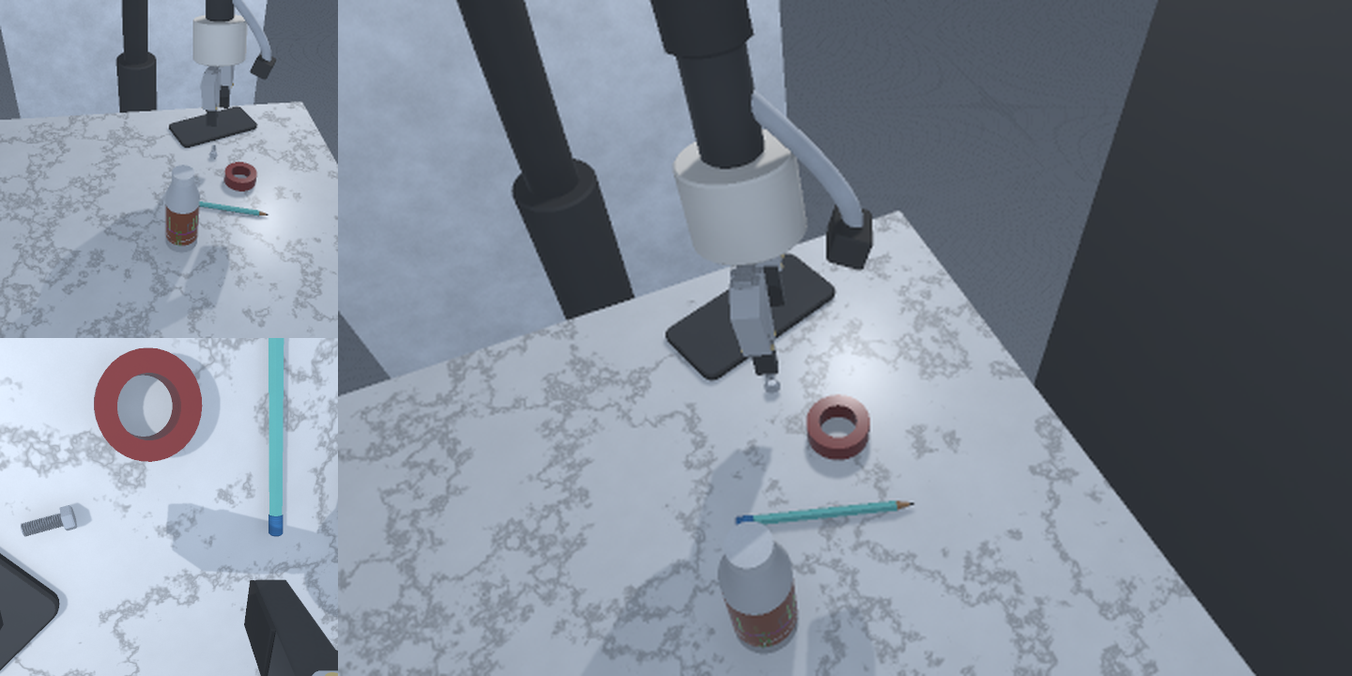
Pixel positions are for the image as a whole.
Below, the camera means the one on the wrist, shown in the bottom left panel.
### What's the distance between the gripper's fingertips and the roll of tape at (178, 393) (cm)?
11.1 centimeters from the fingertips.

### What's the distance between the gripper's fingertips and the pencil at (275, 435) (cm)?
14.3 centimeters from the fingertips.

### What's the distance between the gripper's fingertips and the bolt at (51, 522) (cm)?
10.2 centimeters from the fingertips.

